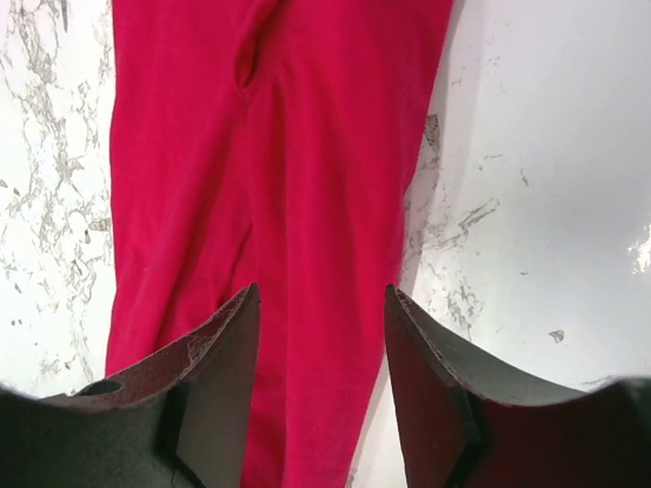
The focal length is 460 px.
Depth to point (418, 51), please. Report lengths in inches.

6.7

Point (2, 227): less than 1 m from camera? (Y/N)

Y.

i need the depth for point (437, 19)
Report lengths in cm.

16.8

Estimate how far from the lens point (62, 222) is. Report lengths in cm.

33.9

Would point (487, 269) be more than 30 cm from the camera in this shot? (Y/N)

N.

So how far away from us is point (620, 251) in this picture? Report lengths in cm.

16.3

